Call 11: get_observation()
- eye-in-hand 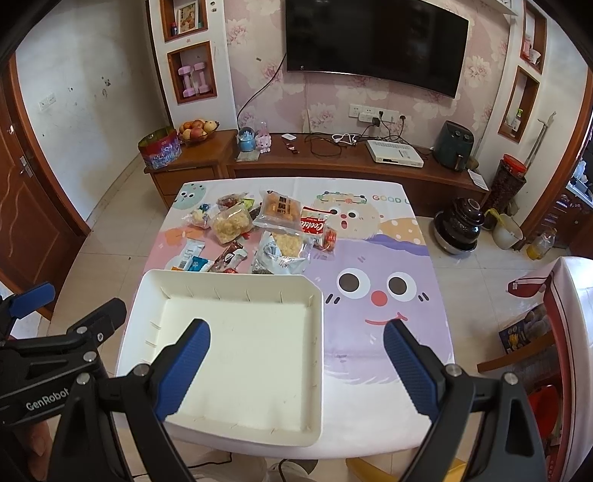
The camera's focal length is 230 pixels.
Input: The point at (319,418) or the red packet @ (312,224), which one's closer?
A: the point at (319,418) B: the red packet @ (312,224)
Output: A
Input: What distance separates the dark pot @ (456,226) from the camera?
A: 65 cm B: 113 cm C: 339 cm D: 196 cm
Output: B
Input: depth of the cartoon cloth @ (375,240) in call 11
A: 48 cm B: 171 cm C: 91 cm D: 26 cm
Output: A
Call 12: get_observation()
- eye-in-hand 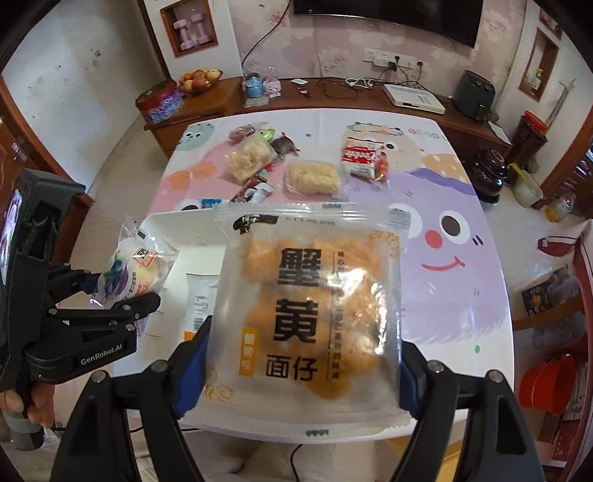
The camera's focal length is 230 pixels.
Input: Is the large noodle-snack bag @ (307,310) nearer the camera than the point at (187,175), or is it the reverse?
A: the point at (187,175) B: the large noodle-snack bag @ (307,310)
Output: B
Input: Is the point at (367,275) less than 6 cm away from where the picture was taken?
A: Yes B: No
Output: B
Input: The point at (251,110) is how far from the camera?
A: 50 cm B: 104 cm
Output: B
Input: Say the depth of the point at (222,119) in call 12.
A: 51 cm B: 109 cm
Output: A
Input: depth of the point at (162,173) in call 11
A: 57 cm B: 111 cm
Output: B
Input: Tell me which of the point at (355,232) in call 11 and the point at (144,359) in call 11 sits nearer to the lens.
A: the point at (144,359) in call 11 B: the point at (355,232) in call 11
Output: A
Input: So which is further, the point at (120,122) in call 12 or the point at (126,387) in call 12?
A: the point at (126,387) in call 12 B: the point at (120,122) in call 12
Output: B
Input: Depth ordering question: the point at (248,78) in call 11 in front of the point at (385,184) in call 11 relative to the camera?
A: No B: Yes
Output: A
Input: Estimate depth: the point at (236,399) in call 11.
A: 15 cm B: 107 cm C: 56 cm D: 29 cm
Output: D
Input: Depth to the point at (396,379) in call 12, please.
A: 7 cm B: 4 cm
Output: A
